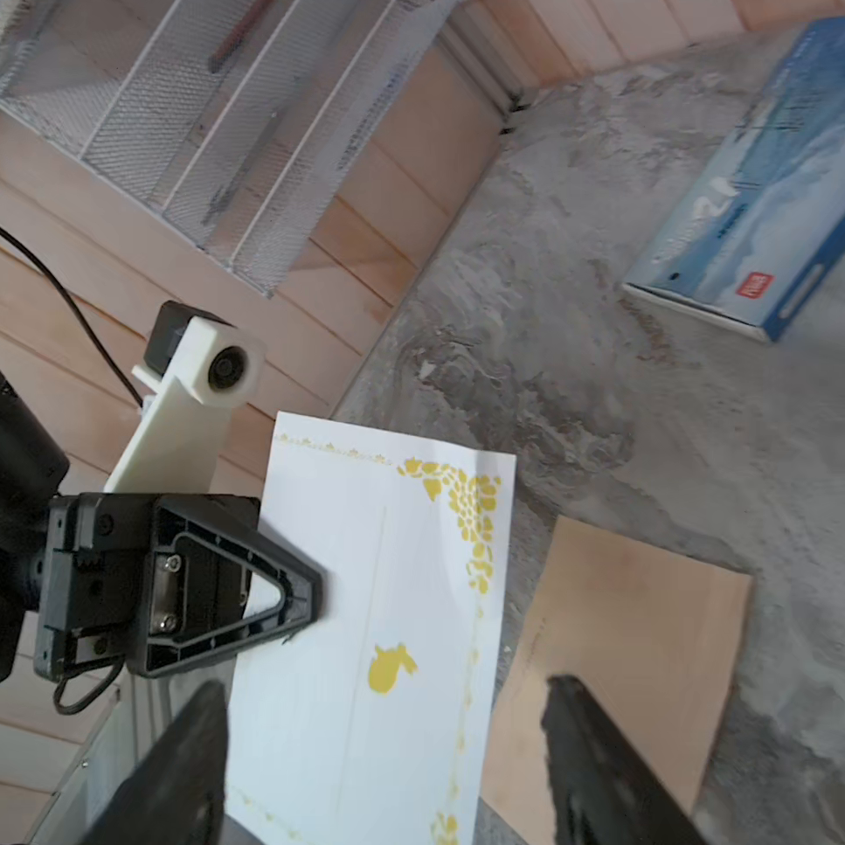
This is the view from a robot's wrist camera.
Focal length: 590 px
Camera view: the blue booklet at (832,162) left or right of the gripper? Answer in a sentence.
The answer is right.
Is the white stationery sheet at (386,571) on the gripper's line, within 2 cm?
No
Teleop check: in the wrist view, should I jog up or down to line up with the blue booklet at (832,162), and how far in cm? Tell me briefly.
4.7 cm up relative to the gripper axis.
What forward distance along the gripper's pointing direction separates the fingertips from the white stationery sheet at (386,571) in cm? Tell me briefly.
Approximately 8.3 cm.
how far ahead of the gripper tips is the blue booklet at (832,162) along its axis
In cm, please. Tell me briefly.
25.2 cm along the approach axis.
